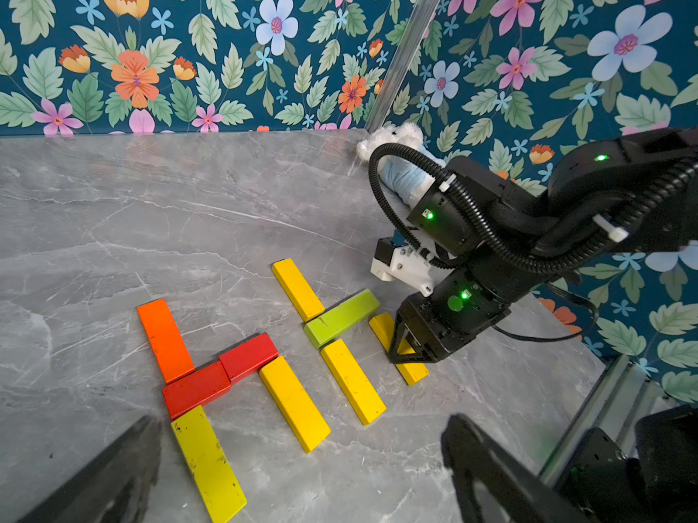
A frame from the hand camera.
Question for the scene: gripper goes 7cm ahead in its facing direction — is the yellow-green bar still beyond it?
Yes.
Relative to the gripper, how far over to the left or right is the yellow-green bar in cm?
From here, 9.0cm to the left.
